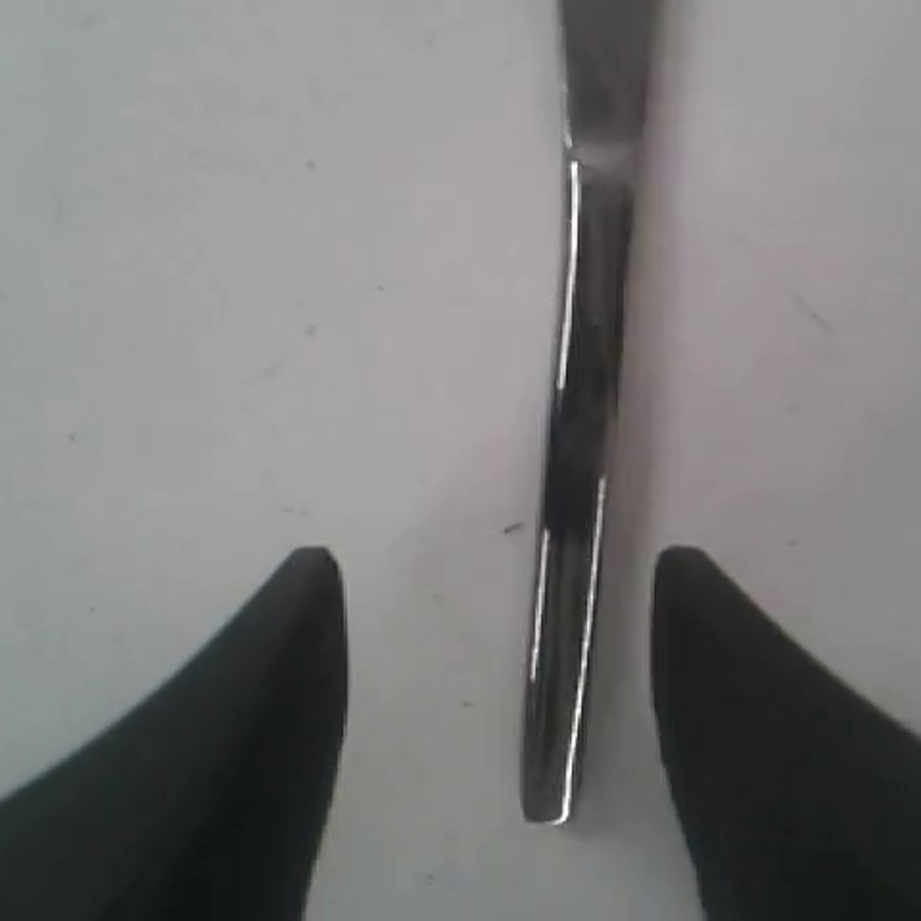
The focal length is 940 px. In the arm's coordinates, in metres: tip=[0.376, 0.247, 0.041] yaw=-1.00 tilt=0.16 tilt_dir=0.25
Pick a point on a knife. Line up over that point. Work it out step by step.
Knife: at (605, 33)
Going straight down, the gripper lands at: (484, 561)
Error right in the picture ≈ 0.016 m
Error up in the picture ≈ 0.085 m
Picture right, in the arm's axes = (cos(yaw), sin(yaw)) = (cos(-1.00), sin(-1.00)) = (0.540, -0.841)
Picture up, in the arm's axes = (-sin(yaw), cos(yaw)) = (0.841, 0.540)
Move = error right * picture right + error up * picture up = 0.016 * (0.540, -0.841) + 0.085 * (0.841, 0.540) = (0.080, 0.032) m
New position = tip + move = (0.376, 0.247) + (0.080, 0.032) = (0.456, 0.279) m
Length of the move = sqrt(0.080^2 + 0.032^2) = 0.086 m
Lined up to begin with (within 0.02 m)? 0.086 >= 0.02, so no
